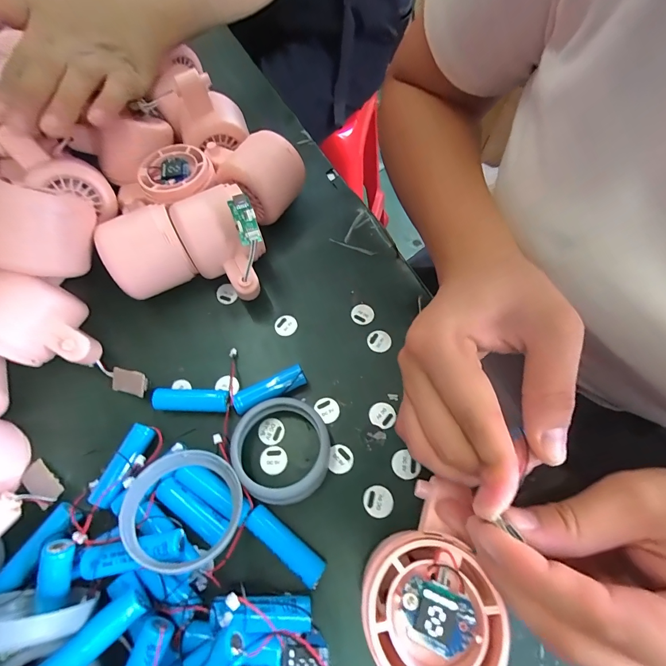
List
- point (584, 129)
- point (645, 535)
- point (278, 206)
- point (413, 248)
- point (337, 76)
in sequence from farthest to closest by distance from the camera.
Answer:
1. point (413, 248)
2. point (337, 76)
3. point (278, 206)
4. point (584, 129)
5. point (645, 535)

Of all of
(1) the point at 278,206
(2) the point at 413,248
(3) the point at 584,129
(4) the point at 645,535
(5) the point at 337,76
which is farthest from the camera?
(2) the point at 413,248

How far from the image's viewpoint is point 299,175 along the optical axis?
0.293 m

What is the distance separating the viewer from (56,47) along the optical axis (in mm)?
243

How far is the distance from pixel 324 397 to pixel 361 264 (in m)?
0.114

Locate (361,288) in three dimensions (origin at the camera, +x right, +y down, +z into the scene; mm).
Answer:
(22, -35, 278)

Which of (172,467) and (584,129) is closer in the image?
(584,129)

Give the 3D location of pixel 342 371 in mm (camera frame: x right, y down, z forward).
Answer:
(7, 27, 248)

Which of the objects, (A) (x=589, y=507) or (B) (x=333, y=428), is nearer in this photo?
(A) (x=589, y=507)

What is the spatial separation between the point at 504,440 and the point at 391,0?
2.698 ft

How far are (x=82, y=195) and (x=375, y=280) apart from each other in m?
0.229

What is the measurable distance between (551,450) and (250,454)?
0.541 ft

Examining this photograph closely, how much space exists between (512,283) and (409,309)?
11.4 centimetres

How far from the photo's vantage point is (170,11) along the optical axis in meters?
0.335

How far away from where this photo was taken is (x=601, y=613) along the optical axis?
114 millimetres

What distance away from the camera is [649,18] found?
0.438ft

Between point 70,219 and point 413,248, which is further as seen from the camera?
point 413,248

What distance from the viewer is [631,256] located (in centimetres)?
16.5

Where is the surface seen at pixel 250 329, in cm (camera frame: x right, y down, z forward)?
(-6.2, -0.3, 26.7)

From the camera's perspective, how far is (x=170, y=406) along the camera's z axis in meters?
0.236

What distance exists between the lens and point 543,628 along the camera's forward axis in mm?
127

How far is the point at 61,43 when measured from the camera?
0.822 feet

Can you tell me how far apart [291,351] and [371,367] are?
2.28 inches
